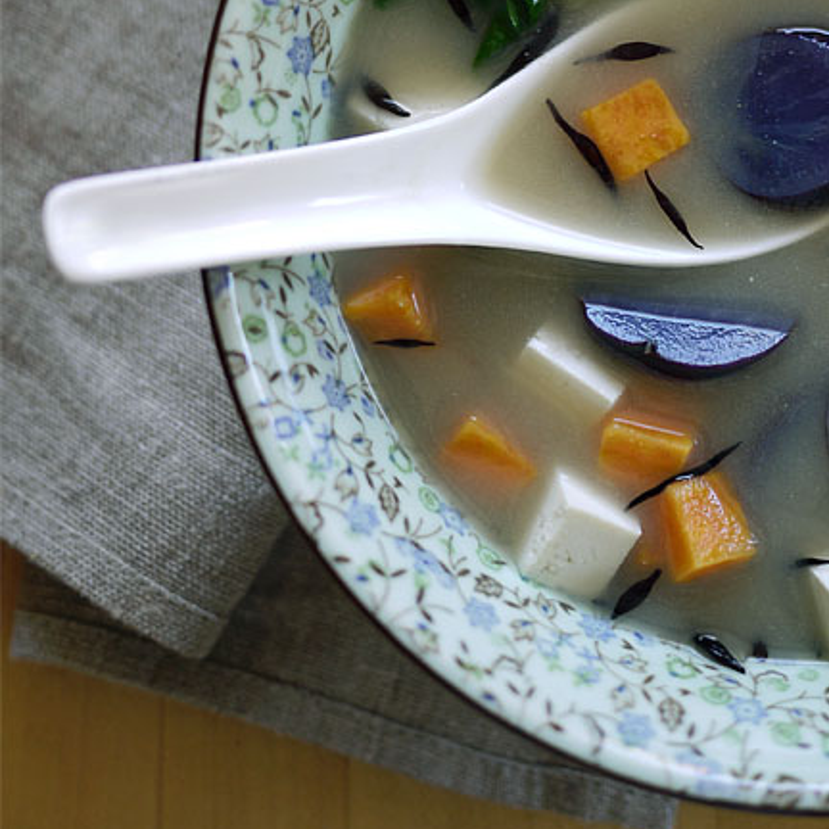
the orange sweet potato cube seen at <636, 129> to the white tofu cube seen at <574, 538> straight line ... 3 in
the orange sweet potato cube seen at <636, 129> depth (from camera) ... 14 in
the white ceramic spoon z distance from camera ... 13 in
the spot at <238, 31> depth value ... 13 in
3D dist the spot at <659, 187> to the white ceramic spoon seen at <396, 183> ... 2 in
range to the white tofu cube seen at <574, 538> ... 13 in
